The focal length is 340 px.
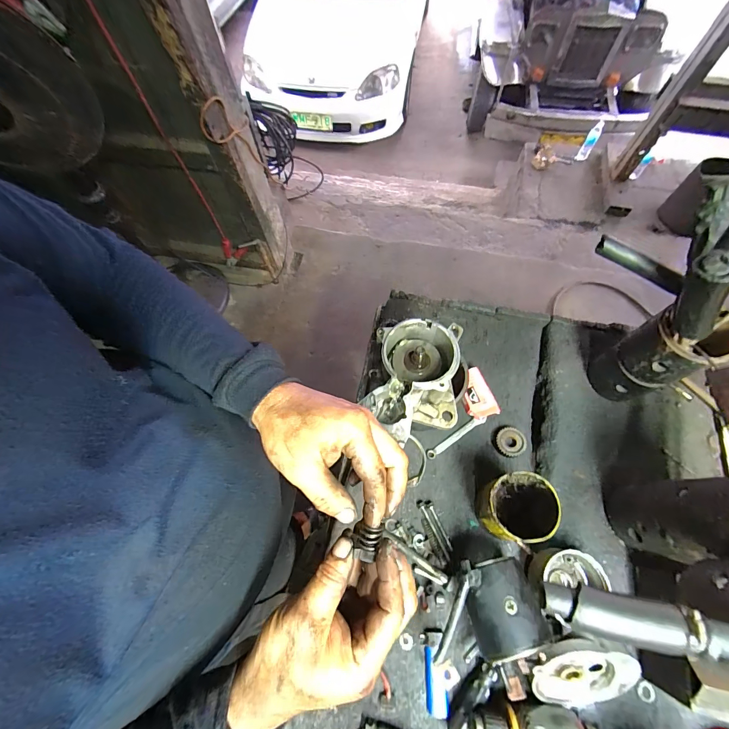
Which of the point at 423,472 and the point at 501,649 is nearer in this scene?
the point at 501,649

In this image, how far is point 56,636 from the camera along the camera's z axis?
0.181 metres

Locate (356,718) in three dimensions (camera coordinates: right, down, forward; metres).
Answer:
(-0.009, 0.421, 0.404)

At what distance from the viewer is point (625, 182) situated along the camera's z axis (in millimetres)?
1796

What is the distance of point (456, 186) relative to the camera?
244.1 cm

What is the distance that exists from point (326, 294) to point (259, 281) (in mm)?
289

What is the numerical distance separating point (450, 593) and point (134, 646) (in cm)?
35.6

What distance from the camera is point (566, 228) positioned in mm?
1752

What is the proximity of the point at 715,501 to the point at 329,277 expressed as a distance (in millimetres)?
1359

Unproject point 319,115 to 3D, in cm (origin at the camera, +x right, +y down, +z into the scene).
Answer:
(-29.5, -161.8, 221.0)

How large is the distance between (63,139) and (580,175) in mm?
2171

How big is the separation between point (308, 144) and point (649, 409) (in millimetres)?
2701

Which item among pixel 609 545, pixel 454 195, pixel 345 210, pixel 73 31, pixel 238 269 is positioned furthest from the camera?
pixel 454 195

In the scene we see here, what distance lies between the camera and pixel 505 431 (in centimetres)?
51.0

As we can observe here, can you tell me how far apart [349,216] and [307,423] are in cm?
172.5

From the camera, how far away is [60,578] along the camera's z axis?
7.39 inches

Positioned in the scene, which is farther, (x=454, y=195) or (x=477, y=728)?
(x=454, y=195)

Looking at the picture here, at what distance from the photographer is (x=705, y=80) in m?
1.452

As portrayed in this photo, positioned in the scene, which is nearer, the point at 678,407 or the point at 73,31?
the point at 678,407

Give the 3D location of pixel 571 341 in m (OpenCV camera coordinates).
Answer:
(0.340, -0.038, 0.558)

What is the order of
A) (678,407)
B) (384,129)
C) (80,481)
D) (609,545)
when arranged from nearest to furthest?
(80,481) < (609,545) < (678,407) < (384,129)

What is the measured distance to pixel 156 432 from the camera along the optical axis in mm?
255

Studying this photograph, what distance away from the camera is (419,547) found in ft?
1.526
